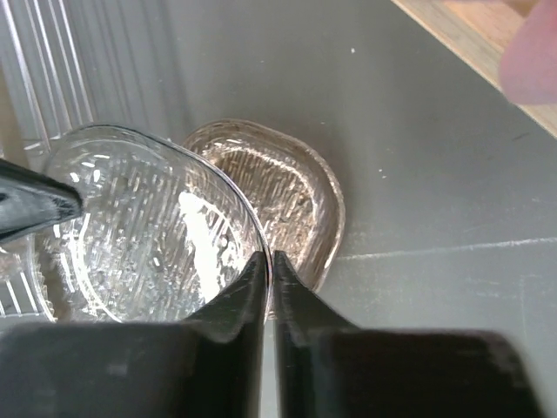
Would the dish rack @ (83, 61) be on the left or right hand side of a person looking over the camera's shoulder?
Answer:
Left
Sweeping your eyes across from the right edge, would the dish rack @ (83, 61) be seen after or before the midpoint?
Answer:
After
